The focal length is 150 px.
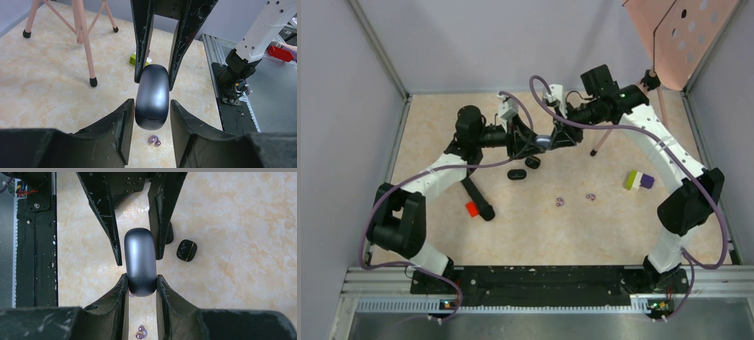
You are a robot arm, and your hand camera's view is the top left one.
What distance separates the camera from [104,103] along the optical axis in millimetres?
404

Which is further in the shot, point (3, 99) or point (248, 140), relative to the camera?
point (3, 99)

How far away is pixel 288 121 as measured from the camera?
0.52 metres

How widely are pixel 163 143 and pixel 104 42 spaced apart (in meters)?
0.40

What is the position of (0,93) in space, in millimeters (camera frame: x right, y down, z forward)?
(-356, 24, 354)

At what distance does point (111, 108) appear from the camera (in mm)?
400

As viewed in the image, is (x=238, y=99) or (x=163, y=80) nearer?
(x=163, y=80)

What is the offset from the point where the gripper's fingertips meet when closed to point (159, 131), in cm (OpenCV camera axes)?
(2.3, 10.4, 24.4)

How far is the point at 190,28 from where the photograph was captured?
11.5 cm

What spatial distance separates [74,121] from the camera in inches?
14.02

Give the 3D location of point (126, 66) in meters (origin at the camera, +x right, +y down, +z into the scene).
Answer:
(-0.081, -0.059, 0.506)

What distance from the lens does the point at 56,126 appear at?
34.0cm

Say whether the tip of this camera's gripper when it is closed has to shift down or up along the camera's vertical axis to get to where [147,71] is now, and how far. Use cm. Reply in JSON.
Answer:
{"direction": "up", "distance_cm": 3.0}

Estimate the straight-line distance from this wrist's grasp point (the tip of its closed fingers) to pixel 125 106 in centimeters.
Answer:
3.7

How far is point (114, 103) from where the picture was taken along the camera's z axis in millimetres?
411

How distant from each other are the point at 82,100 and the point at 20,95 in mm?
143

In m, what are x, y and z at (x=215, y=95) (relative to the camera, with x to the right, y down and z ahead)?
(0.223, 0.040, 0.523)

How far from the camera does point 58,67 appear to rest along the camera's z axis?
439 mm

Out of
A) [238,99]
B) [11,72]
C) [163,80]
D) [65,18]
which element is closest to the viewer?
[163,80]

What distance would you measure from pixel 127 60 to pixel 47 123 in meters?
0.30

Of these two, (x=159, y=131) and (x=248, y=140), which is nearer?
(x=248, y=140)

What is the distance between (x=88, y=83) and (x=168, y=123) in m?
0.25

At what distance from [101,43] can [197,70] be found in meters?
0.37

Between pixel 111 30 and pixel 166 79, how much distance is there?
21.48 inches

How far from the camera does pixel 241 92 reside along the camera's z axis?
543 mm

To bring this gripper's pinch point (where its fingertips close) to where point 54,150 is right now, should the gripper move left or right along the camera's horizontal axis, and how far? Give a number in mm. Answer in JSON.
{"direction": "left", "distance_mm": 22}

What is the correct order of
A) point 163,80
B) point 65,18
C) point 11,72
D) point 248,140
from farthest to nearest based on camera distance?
point 65,18 > point 11,72 > point 163,80 > point 248,140
